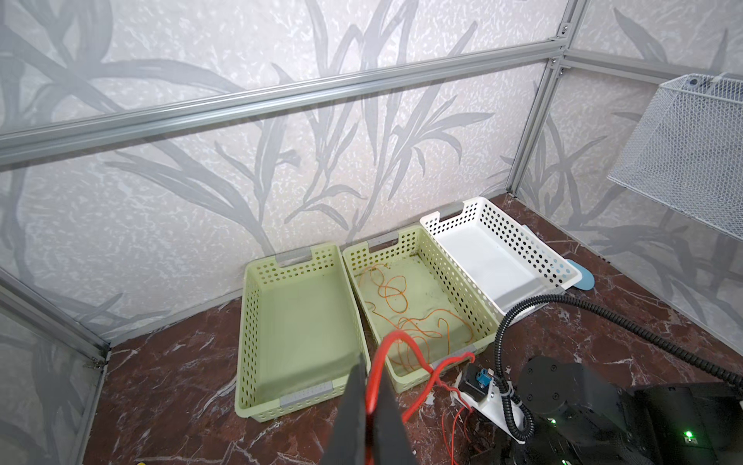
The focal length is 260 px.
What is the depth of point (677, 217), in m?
0.567
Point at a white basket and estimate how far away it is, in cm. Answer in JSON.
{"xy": [514, 268], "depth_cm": 64.2}
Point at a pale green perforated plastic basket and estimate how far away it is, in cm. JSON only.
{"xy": [403, 252], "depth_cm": 67.2}
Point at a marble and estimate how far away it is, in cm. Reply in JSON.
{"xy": [166, 419], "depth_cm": 45.1}
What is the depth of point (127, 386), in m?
0.492
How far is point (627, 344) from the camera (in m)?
0.507
